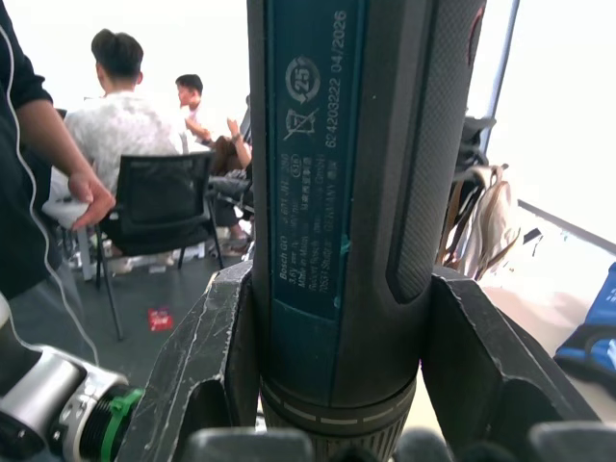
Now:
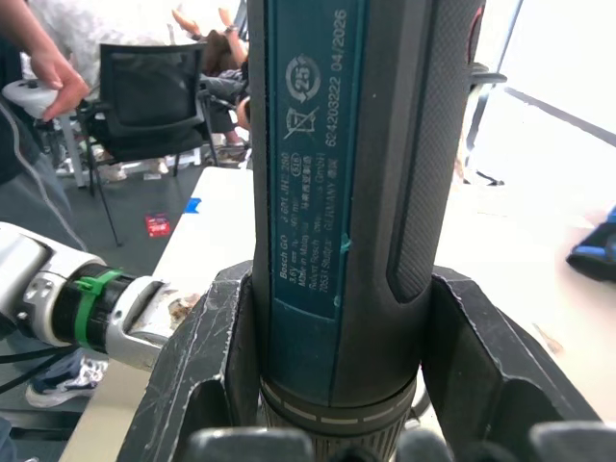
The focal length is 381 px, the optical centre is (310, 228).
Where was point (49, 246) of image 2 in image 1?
[83, 368]
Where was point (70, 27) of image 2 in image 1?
[97, 141]
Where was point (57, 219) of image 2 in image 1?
[72, 322]
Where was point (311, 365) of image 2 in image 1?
on the gripper
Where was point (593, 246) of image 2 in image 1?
[575, 349]
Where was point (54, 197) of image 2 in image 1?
[70, 300]
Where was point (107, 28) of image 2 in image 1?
[128, 141]
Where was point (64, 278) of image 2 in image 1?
[95, 399]
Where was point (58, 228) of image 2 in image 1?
[71, 330]
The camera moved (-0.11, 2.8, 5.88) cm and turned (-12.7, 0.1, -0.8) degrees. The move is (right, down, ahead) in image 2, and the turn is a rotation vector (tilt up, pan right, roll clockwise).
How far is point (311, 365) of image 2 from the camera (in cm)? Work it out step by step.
Same point in image 1: it moves with the camera, so can't triangulate
Depth by eye ≈ 7.2 cm
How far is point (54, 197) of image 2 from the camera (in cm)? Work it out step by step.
Same point in image 1: (70, 300)
Lens distortion: small
Without the rotation = (70, 300) rotated by (12.7, -0.1, 0.8) degrees = (73, 211)
Parallax in x = 73 - 54 = 19 px
Pixels from centre = 73 - 310 = -237 px
Depth = (focal length × move right - pixels from centre × move ahead) / parallax = (381 × (-0.11) - (-237) × 5.88) / 19 = (-41.91 - (-1393.56)) / 19 = 1351.65 / 19 = 71.1 cm
